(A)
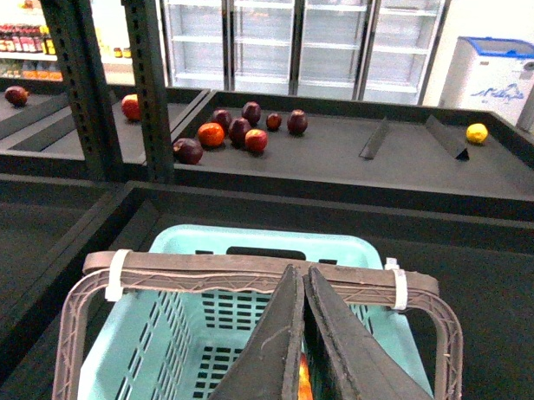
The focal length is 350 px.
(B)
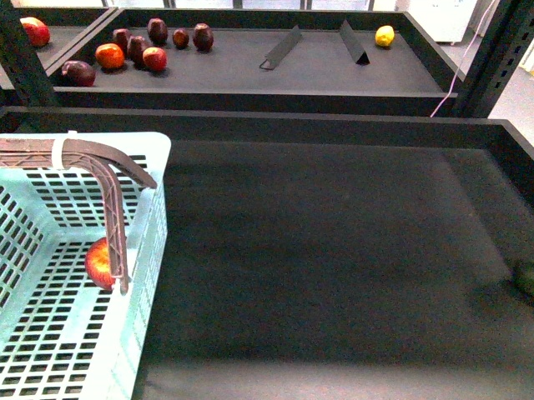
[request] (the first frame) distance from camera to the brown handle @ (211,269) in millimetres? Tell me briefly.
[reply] Estimated at 249 mm.
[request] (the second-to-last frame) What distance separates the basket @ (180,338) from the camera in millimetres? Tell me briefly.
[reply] Maybe 486 mm.
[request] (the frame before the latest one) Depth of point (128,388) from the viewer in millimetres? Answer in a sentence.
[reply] Its depth is about 344 mm.
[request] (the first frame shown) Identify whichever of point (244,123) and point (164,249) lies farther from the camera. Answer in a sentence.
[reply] That would be point (244,123).
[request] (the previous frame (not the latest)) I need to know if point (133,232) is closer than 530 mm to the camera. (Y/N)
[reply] N
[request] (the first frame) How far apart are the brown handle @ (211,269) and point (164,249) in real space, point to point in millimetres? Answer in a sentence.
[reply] That's roughly 214 mm.
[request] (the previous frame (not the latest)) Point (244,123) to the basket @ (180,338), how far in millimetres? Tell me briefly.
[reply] Estimated: 866 mm.
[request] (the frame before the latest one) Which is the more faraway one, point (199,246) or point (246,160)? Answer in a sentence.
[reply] Point (246,160) is deeper.
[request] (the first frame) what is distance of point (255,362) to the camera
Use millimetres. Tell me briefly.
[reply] About 64 mm from the camera.
